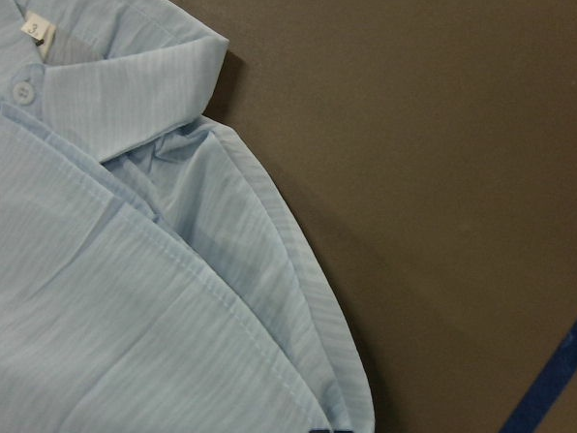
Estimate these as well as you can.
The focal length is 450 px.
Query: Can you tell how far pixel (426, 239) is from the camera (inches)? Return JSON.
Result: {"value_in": 7.5}
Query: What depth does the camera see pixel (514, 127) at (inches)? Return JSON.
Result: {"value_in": 7.5}
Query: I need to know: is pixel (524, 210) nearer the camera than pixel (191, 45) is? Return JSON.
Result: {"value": true}
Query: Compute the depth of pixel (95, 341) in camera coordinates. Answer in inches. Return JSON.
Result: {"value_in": 8.3}
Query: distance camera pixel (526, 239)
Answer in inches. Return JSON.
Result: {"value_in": 7.2}
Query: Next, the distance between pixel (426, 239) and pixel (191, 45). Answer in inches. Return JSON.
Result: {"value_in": 5.6}
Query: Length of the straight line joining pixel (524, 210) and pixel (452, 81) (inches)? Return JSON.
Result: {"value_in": 2.5}
